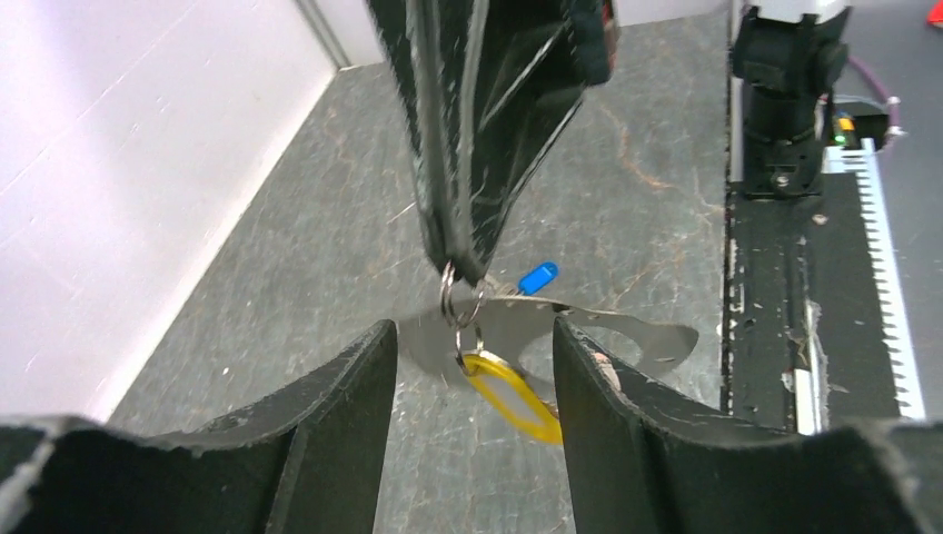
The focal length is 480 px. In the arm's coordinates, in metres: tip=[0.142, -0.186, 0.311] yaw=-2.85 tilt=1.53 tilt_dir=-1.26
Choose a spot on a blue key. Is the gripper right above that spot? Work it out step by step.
Blue key: at (545, 273)
Where the gripper would land: (472, 328)
Gap right in the image ≈ -0.026 m, ignoring height (the point only appears right of the landing spot because of the viewpoint)
Gap up in the image ≈ 0.233 m
Image right, in the arm's axes = (cos(yaw), sin(yaw)) = (cos(-2.85), sin(-2.85)) = (-0.958, -0.287)
Image up, in the arm's axes = (-sin(yaw), cos(yaw)) = (0.287, -0.958)
Move = gap right · image right + gap up · image up = -0.026 · (-0.958, -0.287) + 0.233 · (0.287, -0.958) = (0.092, -0.216) m
Target = tip + move = (0.142, -0.186) + (0.092, -0.216) = (0.234, -0.402) m
Length of the move = √(0.092² + (-0.216)²) = 0.235 m
Lined up (within 0.02 m)? 0.235 ≥ 0.02, so no
